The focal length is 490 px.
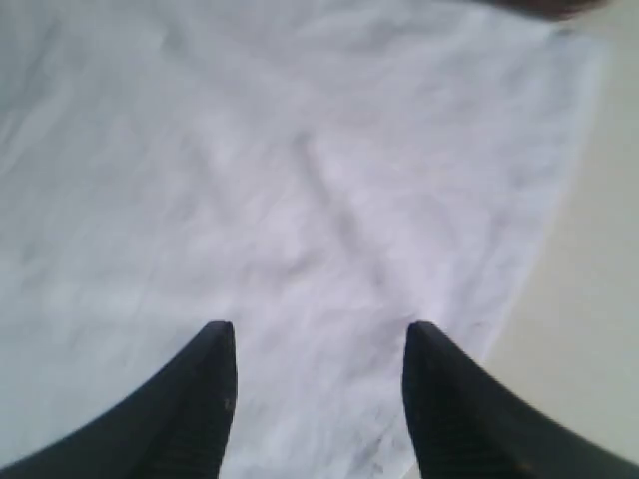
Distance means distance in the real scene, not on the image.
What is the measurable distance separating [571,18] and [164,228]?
10.36 inches

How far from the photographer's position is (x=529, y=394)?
0.246 metres

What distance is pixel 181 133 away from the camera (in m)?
0.298

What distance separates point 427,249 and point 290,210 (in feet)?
0.261

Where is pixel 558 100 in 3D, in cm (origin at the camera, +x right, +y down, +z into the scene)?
(13.3, -6.6, 27.5)

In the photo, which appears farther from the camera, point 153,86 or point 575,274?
point 153,86

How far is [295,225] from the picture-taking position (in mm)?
277

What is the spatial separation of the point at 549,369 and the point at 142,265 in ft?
0.739

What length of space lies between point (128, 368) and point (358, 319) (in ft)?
0.429

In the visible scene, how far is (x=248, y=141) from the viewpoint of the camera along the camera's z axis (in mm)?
291

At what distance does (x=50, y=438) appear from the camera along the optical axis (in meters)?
0.273

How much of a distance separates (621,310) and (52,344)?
0.306m

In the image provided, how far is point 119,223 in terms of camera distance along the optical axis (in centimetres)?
29.3

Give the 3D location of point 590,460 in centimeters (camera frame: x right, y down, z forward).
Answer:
(3.6, 3.1, 6.5)

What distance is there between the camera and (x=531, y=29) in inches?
11.26

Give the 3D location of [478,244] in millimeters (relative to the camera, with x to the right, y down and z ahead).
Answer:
(86, 13, 262)

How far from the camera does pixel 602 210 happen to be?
0.851ft

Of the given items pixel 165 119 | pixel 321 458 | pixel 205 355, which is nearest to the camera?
pixel 205 355

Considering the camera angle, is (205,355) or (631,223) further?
(631,223)

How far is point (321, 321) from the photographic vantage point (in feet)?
0.869

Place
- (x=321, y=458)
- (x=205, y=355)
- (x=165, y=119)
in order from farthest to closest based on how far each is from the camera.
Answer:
(x=165, y=119) → (x=321, y=458) → (x=205, y=355)

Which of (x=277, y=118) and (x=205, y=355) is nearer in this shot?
(x=205, y=355)

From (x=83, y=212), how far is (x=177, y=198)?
58 mm
